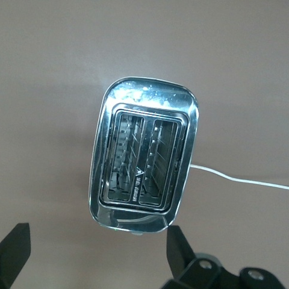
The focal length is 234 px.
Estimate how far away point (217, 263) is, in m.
0.10
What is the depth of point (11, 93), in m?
0.52
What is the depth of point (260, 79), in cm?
52.2
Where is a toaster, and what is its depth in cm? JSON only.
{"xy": [143, 162], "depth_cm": 36.8}
